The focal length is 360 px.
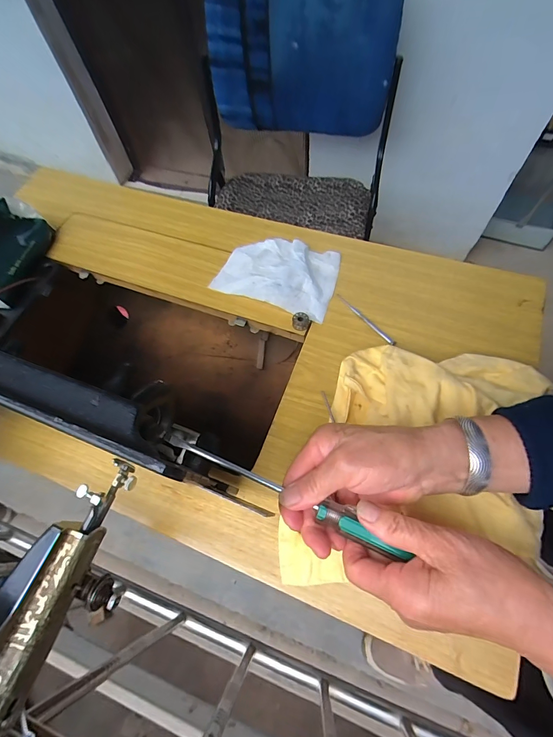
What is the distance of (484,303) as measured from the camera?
1.423ft

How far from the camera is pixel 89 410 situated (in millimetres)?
232

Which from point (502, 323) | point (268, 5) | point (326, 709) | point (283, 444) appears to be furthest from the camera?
point (268, 5)

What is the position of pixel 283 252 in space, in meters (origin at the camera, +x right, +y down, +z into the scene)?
(0.010, -0.161, 0.486)

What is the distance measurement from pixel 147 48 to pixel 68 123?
46.9 cm

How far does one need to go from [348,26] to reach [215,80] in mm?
327

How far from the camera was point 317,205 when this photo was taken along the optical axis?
3.212 feet

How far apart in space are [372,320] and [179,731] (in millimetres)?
778

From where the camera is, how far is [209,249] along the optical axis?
0.511 meters

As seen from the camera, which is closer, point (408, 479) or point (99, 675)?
point (408, 479)

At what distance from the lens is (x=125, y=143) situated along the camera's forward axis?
1497 mm

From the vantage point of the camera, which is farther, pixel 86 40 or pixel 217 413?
pixel 86 40

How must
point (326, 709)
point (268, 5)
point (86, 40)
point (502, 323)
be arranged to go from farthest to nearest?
point (86, 40), point (268, 5), point (326, 709), point (502, 323)

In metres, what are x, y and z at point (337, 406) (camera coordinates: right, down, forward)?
(0.066, 0.040, 0.389)

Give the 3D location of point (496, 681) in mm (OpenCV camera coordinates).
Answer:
(170, 240, 287)

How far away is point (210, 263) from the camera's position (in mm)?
499

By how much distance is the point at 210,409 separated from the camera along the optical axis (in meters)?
0.628

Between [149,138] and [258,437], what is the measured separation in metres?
1.459

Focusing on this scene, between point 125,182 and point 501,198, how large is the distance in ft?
4.922

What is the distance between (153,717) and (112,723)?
2.68 inches

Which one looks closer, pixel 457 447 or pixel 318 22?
pixel 457 447

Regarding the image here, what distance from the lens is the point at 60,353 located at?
0.641 meters

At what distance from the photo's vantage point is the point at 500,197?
114.3cm
